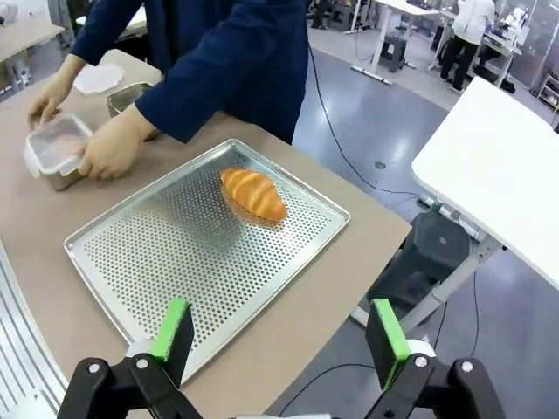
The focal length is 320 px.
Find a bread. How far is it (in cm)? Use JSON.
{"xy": [251, 188], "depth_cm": 51.9}
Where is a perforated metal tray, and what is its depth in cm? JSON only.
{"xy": [177, 240], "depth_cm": 48.7}
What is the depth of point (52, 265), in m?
0.419
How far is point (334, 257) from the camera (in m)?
0.506
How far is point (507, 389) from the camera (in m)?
1.140
